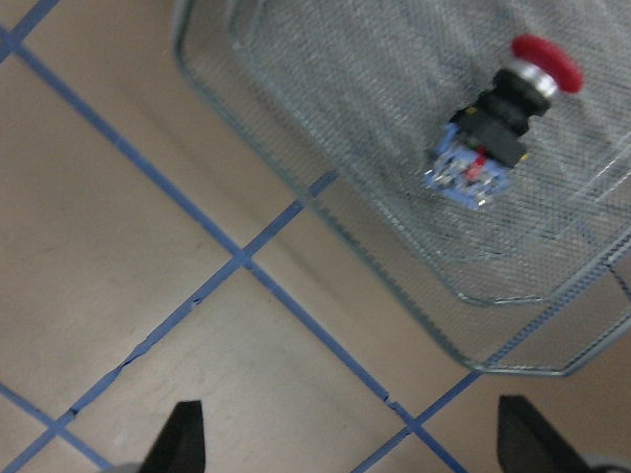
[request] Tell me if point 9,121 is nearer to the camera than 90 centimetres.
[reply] yes
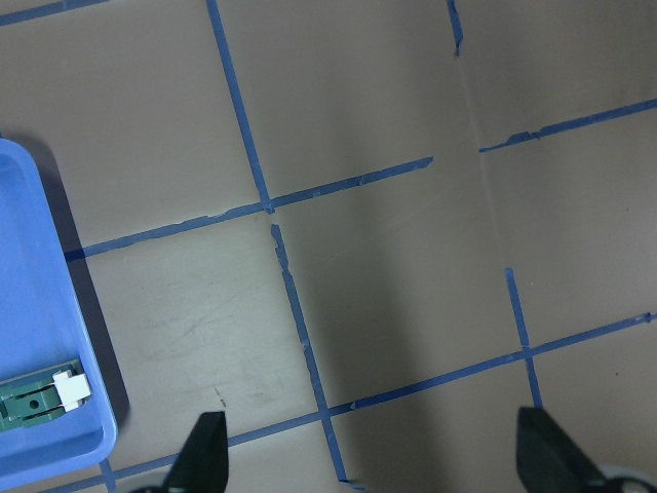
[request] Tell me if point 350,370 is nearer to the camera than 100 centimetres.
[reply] yes
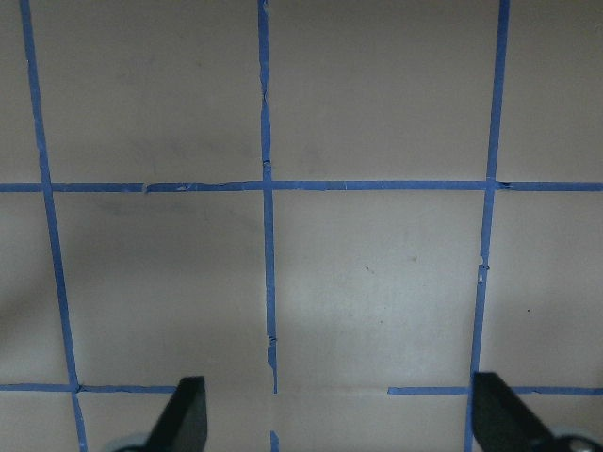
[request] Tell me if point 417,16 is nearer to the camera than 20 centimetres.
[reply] no
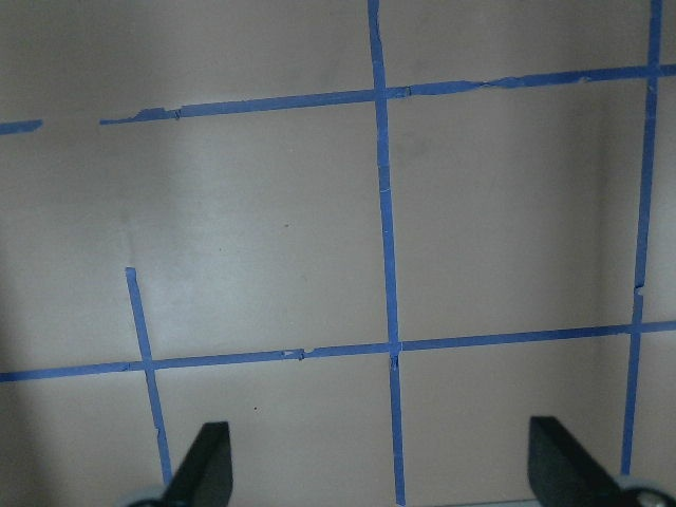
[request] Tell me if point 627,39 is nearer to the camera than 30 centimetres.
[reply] no
